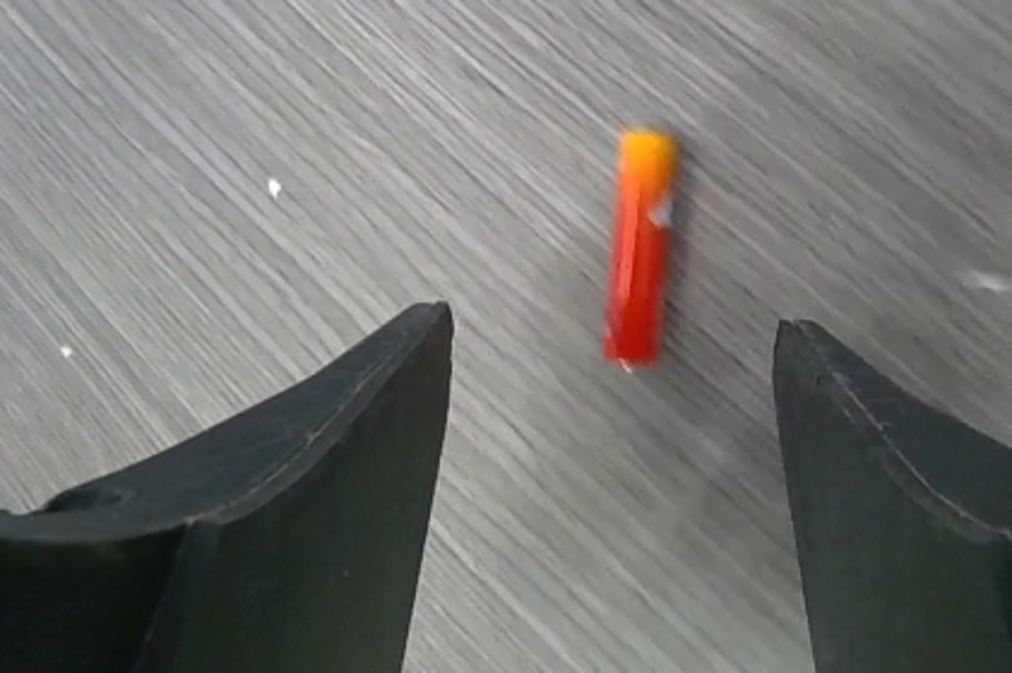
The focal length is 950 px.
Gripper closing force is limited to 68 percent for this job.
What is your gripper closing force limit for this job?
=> The closing force limit is 68 percent.
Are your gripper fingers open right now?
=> Yes, your two gripper fingers are apart.
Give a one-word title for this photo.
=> Gripper
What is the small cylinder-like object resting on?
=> A grey, streaked surface
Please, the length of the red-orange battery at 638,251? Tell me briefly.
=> The length of the red-orange battery at 638,251 is about 43 mm.
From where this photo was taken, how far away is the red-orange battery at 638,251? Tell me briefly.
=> The red-orange battery at 638,251 has a depth from the camera of 170 mm.
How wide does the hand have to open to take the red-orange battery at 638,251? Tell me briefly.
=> Width-wise, the red-orange battery at 638,251 comes in at 11 mm.
